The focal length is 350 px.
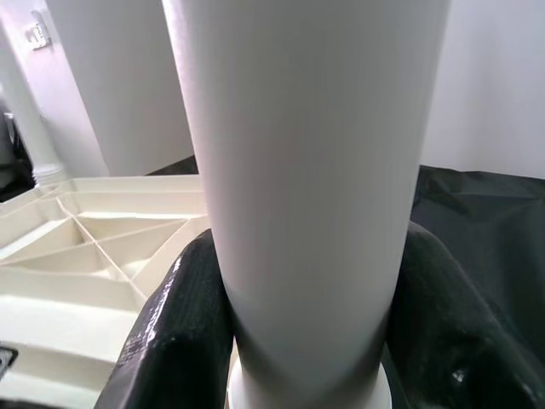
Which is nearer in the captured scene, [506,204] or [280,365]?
[280,365]

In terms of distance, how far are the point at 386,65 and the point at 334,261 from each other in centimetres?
3.2

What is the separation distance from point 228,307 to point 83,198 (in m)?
0.485

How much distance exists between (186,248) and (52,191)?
0.543 metres

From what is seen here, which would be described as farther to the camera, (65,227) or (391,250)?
(65,227)

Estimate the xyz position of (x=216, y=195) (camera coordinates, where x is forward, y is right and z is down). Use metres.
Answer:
(0.057, -0.009, -0.001)

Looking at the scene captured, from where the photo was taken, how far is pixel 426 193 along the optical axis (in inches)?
18.68

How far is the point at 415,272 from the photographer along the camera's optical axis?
62 millimetres

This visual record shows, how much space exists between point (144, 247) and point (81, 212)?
15.8 centimetres

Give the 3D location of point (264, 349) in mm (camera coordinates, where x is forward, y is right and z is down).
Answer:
(66, -2, 29)

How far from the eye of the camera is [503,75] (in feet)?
1.265

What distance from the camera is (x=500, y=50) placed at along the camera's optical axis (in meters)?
0.380

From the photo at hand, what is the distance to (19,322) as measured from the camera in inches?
11.12

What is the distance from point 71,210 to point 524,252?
57.0 cm

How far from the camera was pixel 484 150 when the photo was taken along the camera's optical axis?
417 mm

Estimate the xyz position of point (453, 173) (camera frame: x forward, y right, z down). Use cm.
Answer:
(45.4, 23.9, -3.6)

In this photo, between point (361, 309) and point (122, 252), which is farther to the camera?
point (122, 252)

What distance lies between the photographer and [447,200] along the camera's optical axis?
0.457m

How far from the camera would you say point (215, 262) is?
6.7cm

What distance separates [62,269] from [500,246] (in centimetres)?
48.3

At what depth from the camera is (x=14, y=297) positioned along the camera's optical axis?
30.9 centimetres
